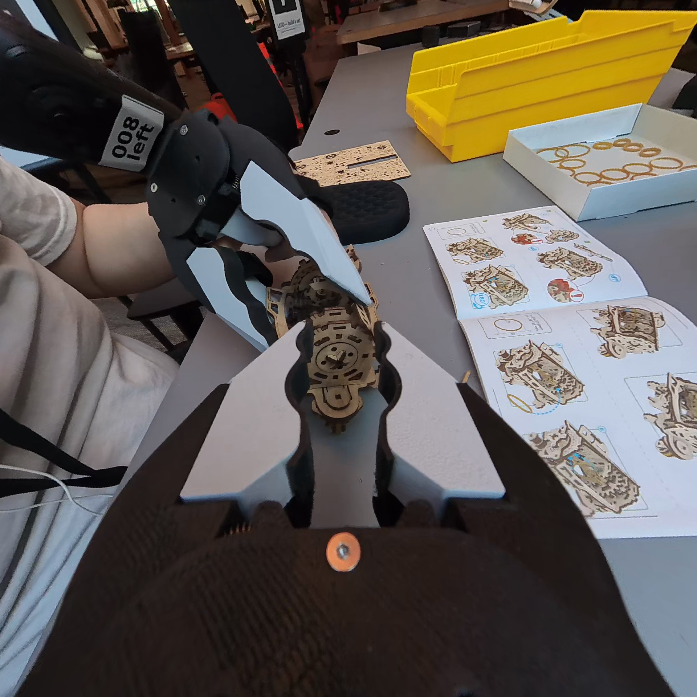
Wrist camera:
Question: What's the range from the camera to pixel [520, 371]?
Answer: 0.197 m.

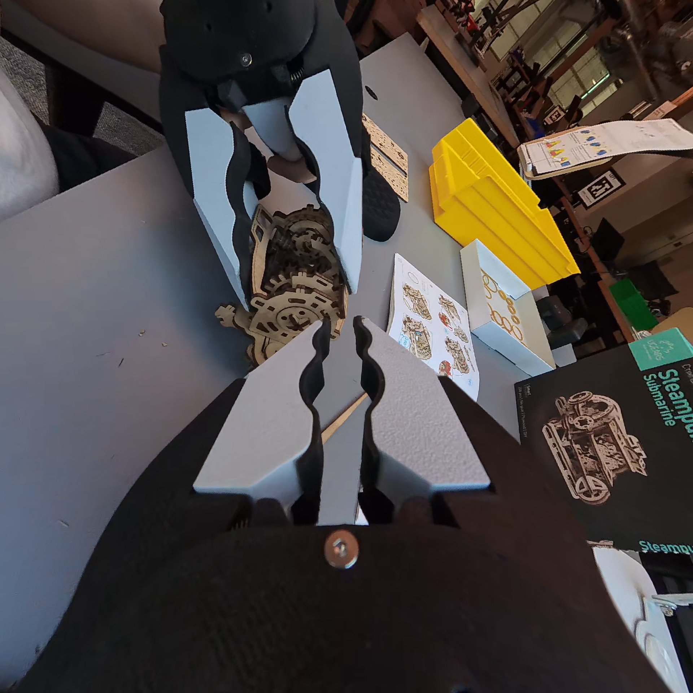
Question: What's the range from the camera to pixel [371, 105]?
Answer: 0.563 m.

